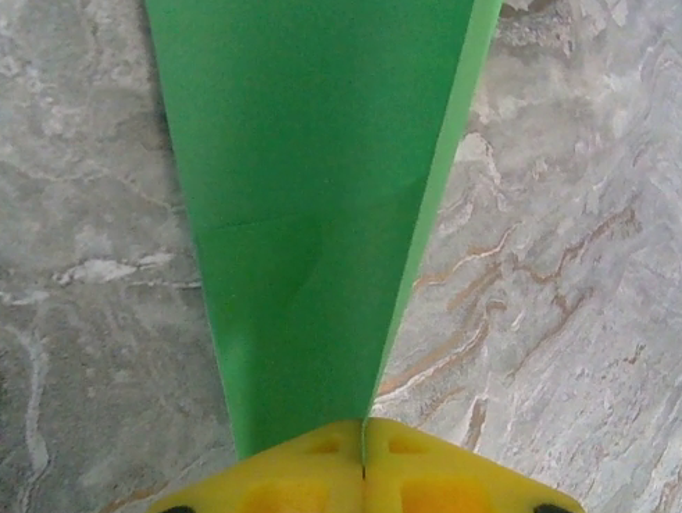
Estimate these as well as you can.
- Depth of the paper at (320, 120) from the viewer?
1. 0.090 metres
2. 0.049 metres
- 1. 0.090 metres
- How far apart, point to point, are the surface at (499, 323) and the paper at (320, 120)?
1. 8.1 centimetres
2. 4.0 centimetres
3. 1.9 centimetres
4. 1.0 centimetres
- 1. 8.1 centimetres
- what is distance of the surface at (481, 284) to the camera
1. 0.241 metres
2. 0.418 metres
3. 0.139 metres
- 3. 0.139 metres
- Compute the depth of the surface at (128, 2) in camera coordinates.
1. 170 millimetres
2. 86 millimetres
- 2. 86 millimetres
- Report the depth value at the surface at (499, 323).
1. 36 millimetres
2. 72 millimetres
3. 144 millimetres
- 3. 144 millimetres
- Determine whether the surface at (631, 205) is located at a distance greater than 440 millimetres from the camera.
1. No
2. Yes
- 1. No
